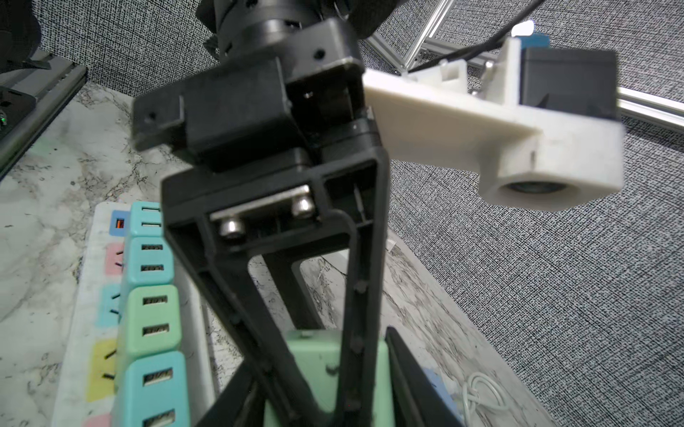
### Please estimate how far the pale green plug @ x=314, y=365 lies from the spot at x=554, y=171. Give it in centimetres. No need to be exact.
Approximately 9 cm.

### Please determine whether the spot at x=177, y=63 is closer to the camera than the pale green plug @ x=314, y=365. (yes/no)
No.

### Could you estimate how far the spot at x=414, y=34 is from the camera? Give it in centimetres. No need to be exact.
About 77 cm from the camera.

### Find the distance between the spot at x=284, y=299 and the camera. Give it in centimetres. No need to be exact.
Approximately 12 cm.

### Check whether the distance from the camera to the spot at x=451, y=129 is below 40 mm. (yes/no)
No.

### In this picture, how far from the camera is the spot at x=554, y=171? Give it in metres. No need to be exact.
Roughly 0.07 m from the viewpoint.

